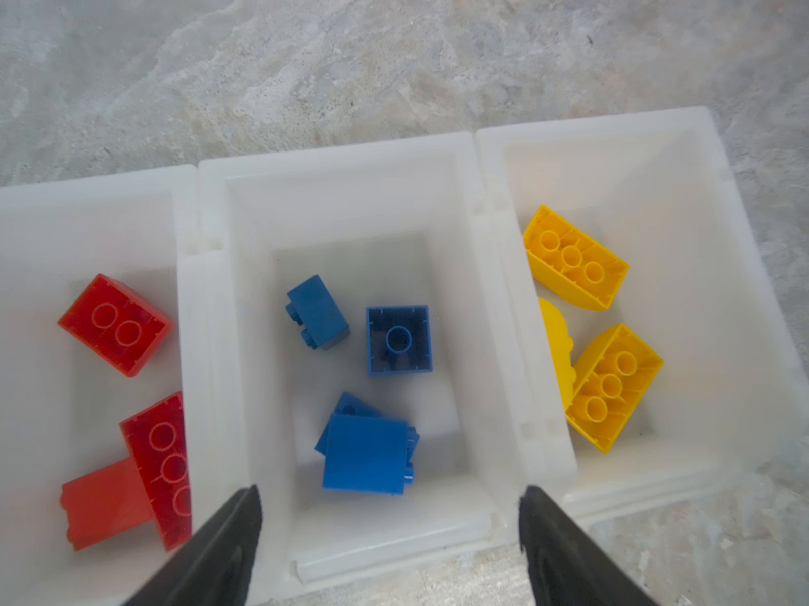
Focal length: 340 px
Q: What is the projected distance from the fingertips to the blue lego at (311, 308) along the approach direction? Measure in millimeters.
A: 95 mm
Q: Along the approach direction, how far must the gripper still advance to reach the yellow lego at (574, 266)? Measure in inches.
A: 5.1 in
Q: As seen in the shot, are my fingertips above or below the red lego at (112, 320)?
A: Below
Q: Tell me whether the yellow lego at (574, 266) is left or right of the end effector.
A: Right
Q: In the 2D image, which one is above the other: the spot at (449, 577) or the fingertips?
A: The fingertips
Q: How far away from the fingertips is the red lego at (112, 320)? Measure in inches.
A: 7.1 in
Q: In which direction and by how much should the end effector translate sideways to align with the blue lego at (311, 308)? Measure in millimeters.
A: Left: 41 mm
